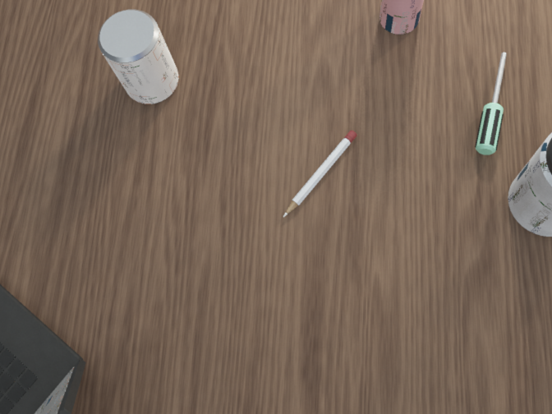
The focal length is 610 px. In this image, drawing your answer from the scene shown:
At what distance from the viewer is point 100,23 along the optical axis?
2.838ft

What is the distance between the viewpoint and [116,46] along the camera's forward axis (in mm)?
719

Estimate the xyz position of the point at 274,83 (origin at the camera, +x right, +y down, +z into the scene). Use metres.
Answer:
(-0.002, -0.164, 0.810)

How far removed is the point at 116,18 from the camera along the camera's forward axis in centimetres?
73.2

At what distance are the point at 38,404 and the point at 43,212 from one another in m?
0.24

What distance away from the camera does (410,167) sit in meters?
0.76

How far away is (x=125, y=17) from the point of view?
0.73 metres

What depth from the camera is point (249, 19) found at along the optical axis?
2.775ft

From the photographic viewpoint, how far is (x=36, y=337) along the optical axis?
715 mm

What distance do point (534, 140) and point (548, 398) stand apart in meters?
0.31

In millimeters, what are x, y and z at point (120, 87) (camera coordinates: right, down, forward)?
(-211, -162, 828)

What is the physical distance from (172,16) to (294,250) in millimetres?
384

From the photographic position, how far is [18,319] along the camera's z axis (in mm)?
723

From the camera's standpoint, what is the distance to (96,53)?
2.786 feet

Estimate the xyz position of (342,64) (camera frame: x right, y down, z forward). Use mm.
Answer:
(88, -189, 810)

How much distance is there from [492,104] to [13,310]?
630 millimetres

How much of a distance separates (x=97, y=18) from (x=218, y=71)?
0.660ft

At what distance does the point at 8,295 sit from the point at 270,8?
0.51m
